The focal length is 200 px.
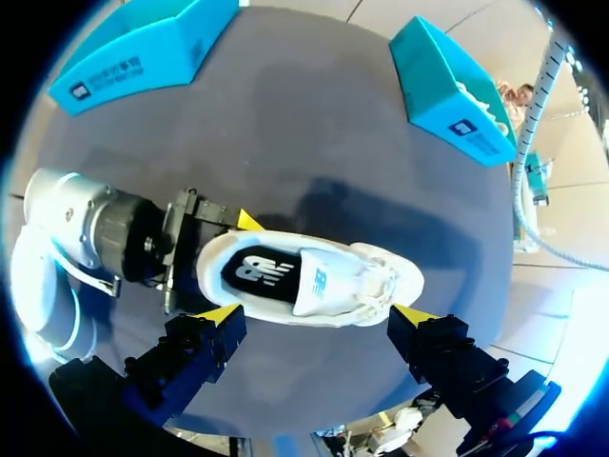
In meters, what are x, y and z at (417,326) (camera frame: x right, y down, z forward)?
(0.045, 0.041, 0.076)

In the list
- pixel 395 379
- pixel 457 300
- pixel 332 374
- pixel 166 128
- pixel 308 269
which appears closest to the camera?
pixel 308 269

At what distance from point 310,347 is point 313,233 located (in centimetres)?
16.8

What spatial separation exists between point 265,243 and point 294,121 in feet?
0.642

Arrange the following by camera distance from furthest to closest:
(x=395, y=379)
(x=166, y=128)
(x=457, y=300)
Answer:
(x=457, y=300) > (x=395, y=379) > (x=166, y=128)

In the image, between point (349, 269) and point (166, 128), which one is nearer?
point (349, 269)

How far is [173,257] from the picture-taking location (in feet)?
0.503

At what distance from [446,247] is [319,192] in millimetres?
292

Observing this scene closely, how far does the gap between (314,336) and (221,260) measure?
0.200 m

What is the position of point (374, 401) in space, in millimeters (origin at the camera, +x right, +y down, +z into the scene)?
(119, 353, 302)

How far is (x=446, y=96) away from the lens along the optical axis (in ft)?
0.738

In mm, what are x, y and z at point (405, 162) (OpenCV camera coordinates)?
(159, -130, 321)

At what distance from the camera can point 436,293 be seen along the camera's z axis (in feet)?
1.137

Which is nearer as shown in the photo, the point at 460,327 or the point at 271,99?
the point at 460,327

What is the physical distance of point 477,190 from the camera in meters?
0.409

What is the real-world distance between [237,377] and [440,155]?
22.19 inches

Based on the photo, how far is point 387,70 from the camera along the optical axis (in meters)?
0.323

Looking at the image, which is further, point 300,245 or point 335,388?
point 335,388

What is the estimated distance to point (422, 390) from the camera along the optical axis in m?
0.352

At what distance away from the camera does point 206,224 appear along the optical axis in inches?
8.81

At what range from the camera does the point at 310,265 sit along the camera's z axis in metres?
0.162

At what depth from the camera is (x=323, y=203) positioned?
0.894 ft

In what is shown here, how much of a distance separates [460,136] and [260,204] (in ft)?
1.451
